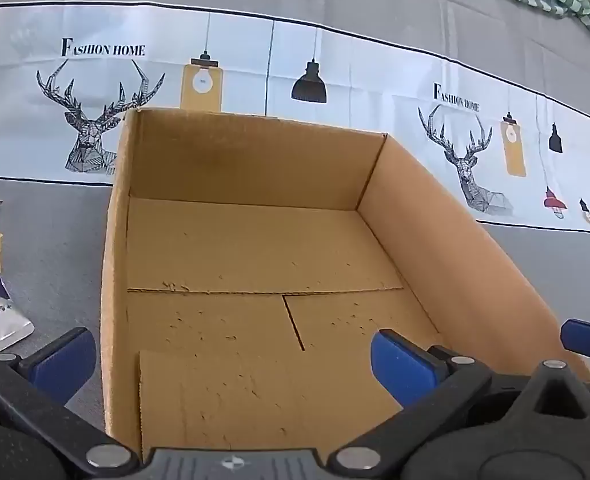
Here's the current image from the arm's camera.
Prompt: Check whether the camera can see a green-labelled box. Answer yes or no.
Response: no

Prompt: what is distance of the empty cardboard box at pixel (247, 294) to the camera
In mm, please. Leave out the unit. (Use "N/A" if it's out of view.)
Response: 366

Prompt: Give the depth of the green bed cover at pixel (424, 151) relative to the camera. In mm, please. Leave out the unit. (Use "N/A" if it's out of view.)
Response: N/A

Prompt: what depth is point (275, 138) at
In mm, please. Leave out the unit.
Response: 428

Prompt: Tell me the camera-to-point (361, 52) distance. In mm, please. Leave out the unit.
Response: 658

